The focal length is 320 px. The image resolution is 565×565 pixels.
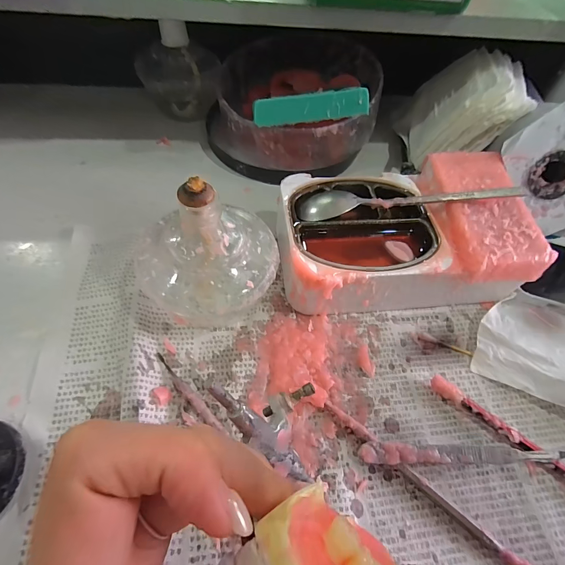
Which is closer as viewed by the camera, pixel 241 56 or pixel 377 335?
pixel 377 335

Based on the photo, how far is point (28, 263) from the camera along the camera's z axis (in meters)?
0.254

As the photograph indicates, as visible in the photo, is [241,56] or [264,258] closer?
[264,258]

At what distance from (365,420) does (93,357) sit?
0.626 feet

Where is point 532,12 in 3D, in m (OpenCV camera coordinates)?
(0.228, -0.246, 0.288)

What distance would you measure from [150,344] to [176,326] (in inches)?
0.89

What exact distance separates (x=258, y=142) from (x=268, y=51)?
0.170 metres

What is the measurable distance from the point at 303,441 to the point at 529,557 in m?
0.139

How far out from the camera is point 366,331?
24.8 cm

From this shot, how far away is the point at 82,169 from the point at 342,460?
1.192 ft

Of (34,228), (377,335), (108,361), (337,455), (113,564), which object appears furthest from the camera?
(34,228)

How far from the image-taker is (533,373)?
22.8cm

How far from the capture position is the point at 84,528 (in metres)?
0.067

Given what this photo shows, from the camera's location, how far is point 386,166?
0.376 metres

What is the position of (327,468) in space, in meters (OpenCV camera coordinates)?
(0.027, 0.113, 0.192)

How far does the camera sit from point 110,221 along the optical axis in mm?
298

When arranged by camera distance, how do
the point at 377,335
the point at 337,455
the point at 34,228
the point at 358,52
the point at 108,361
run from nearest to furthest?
the point at 337,455
the point at 108,361
the point at 377,335
the point at 34,228
the point at 358,52

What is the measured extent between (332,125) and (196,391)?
0.872 feet

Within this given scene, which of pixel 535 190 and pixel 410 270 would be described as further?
pixel 535 190

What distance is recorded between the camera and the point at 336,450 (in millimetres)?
199

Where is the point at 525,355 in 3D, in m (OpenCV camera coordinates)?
(0.180, 0.054, 0.235)

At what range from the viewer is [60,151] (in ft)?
1.121

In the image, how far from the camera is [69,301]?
241 mm
